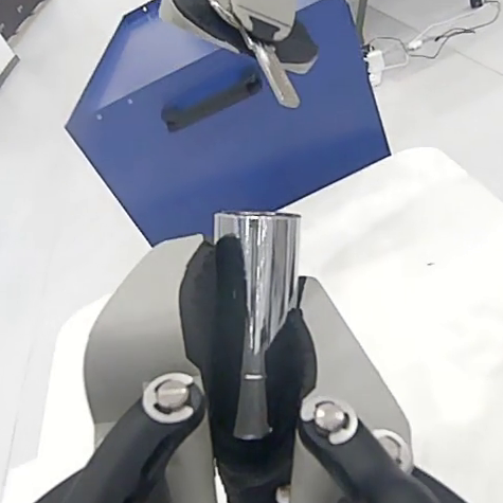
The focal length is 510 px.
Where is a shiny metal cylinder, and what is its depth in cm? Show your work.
Pixel: (269, 237)
Opposite edges: (256, 213), (256, 437)
Apparent size = 437 − 213 = 224 px
True size ≈ 4.9 cm
Distance from the camera = focal length × true size ÷ apparent size = 510 × 4.9 ÷ 224 = 11.2 cm
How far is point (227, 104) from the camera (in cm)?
66.0
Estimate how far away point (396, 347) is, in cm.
48.5
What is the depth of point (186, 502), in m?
0.088
